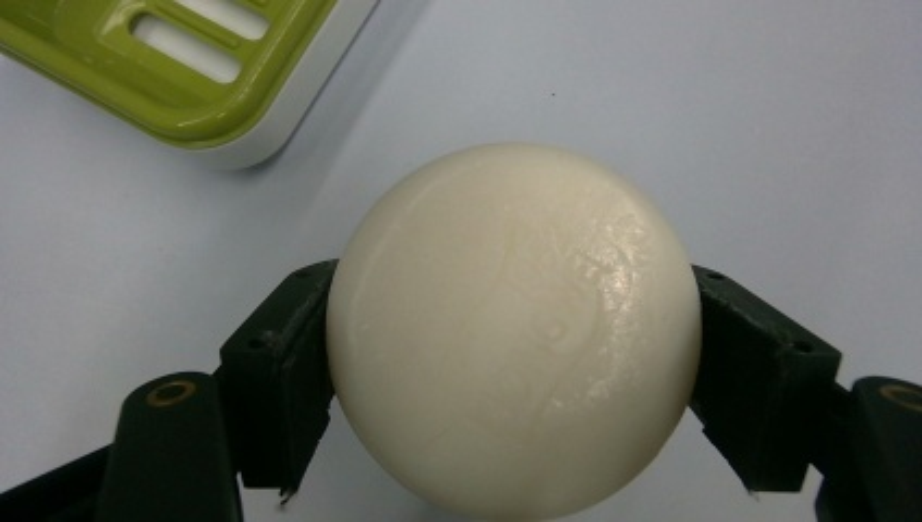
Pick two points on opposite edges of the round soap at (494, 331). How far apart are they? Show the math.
True size ≈ 6.1 cm
Opposite edges: (329, 331), (699, 331)
Apparent size = 699 − 329 = 370 px
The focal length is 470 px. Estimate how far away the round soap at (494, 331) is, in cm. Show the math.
Depth = focal length × true size / apparent size = 470 × 6.1 / 370 = 7.7 cm
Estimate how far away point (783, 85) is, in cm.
16.7
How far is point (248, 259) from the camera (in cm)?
15.5
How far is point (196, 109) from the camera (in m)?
0.126
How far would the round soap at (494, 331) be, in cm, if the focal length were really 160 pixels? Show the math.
Depth = focal length × true size / apparent size = 160 × 6.1 / 370 = 2.6 cm
